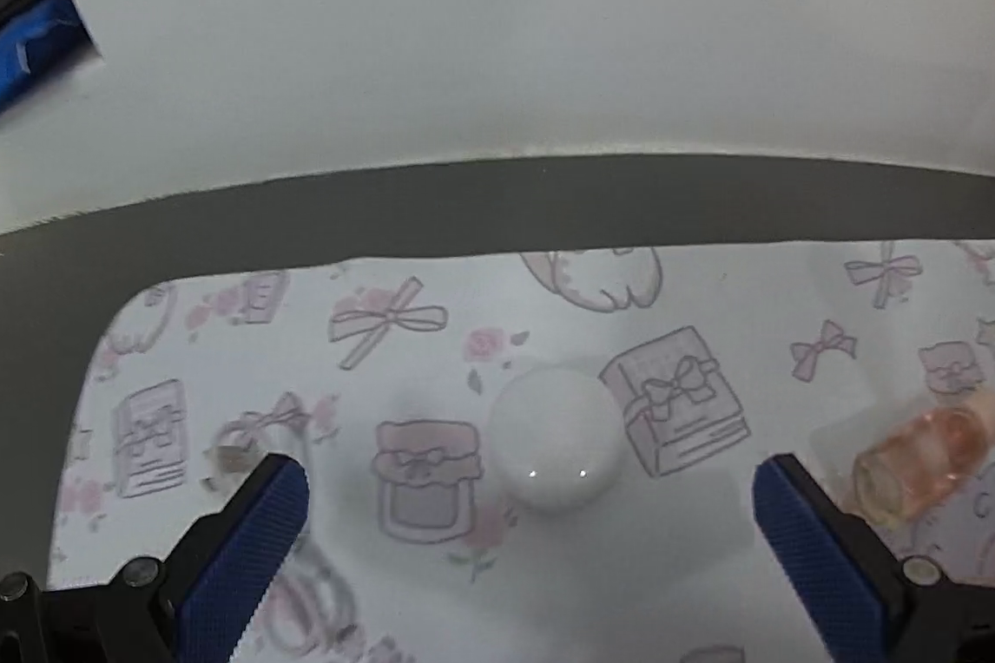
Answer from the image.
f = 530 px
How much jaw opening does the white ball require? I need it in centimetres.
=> 3.9 centimeters
